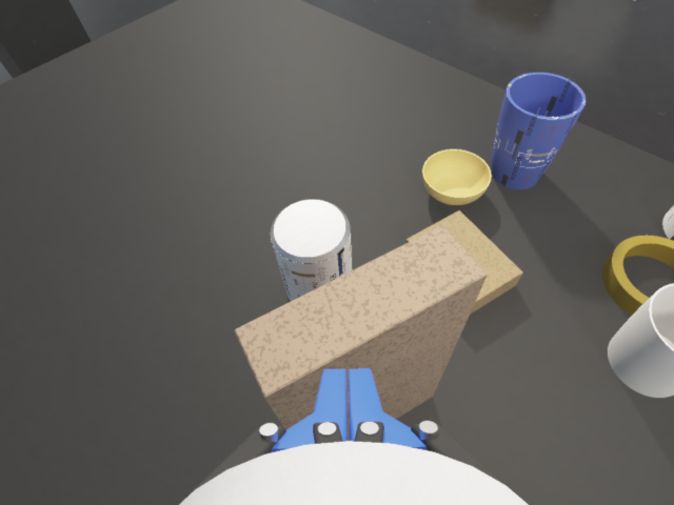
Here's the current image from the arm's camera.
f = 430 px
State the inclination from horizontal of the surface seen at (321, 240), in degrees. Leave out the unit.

0

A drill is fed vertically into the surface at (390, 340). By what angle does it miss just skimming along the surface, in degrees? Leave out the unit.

0

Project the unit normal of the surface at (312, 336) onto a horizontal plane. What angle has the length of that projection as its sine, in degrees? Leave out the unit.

0

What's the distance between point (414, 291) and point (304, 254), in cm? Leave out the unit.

17

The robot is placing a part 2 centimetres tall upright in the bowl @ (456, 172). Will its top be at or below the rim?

Yep.

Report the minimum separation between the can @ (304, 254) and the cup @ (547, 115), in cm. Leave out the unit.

23

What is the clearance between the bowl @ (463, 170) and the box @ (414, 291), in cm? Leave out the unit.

20

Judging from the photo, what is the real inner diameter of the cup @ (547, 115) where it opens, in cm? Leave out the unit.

8

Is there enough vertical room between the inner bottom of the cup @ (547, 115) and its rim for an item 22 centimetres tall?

Nope.

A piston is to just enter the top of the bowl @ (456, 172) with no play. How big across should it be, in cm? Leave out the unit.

8

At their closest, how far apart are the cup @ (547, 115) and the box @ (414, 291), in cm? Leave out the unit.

26

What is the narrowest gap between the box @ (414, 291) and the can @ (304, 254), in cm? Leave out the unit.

9

